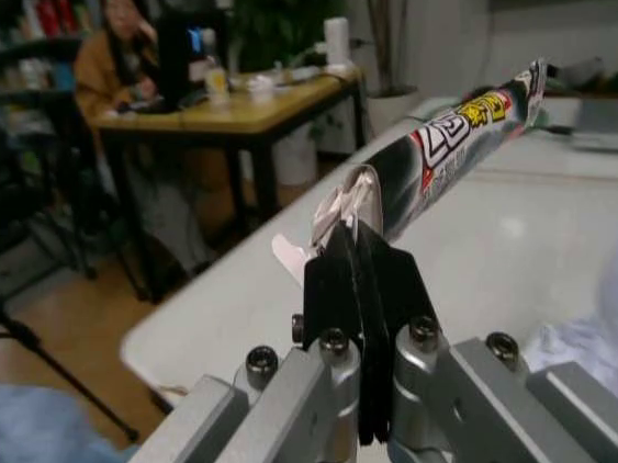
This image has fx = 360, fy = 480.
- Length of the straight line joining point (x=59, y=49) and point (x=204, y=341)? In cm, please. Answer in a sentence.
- I'd say 257 cm.
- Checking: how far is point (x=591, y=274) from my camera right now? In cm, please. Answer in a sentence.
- I'd say 29 cm.
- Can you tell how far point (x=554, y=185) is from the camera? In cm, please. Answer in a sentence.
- Its depth is about 42 cm.
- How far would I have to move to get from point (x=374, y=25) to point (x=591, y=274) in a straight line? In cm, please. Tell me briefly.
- About 225 cm, straight-line.
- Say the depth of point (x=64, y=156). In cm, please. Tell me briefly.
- Depth: 177 cm.
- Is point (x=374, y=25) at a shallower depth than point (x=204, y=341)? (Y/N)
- N
